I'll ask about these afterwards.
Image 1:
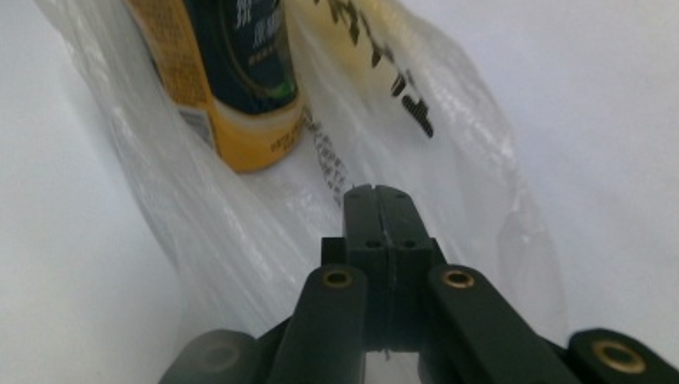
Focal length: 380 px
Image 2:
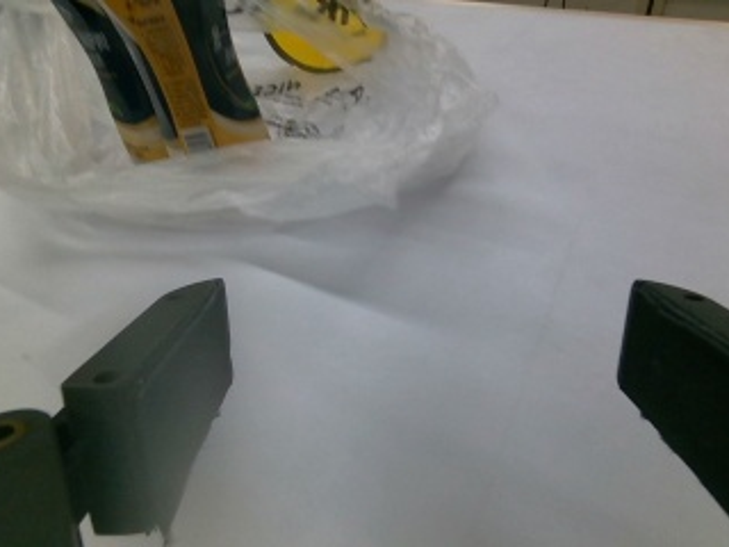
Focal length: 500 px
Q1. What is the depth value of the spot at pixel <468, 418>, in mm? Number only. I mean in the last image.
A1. 172

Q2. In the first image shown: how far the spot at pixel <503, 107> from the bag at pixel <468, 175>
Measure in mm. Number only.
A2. 53

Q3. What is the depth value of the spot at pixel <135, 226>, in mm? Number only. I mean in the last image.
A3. 282

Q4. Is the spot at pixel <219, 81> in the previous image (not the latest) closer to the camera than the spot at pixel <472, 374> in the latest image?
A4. yes

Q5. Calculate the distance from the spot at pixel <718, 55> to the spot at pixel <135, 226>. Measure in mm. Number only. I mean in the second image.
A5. 400

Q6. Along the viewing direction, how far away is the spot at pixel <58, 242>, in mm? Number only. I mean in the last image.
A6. 283

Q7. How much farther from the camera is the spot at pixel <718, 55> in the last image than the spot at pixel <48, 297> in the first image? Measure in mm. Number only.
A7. 190

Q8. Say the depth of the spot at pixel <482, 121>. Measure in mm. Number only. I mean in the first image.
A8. 194

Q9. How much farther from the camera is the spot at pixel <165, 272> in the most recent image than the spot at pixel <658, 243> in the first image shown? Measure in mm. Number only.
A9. 80

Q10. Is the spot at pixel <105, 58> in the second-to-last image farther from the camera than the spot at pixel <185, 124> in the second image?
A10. no

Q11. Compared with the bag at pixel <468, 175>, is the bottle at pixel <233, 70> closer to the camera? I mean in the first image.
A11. yes

